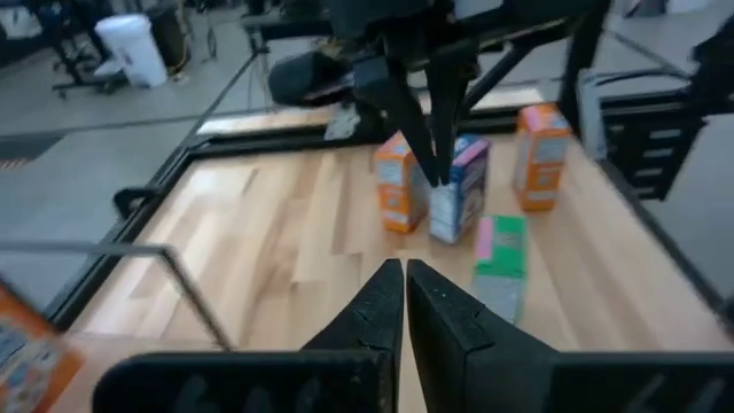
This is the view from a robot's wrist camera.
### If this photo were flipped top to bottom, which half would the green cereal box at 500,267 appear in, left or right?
right

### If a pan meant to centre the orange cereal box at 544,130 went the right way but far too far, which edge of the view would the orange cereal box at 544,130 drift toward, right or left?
left

